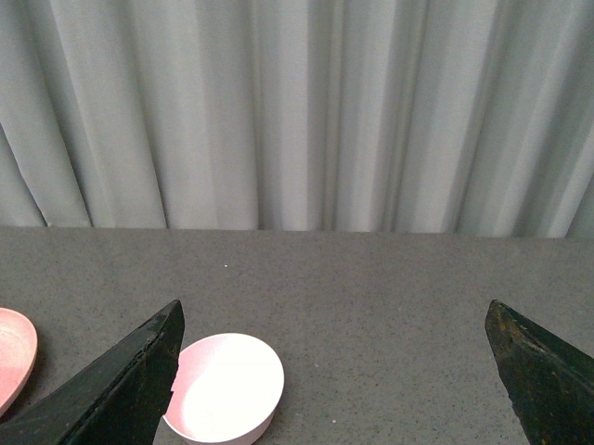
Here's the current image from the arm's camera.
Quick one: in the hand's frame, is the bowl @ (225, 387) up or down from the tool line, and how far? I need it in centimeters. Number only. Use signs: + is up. -29.7
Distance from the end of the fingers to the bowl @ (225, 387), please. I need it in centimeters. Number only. 36.5
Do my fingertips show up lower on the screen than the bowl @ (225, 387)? no
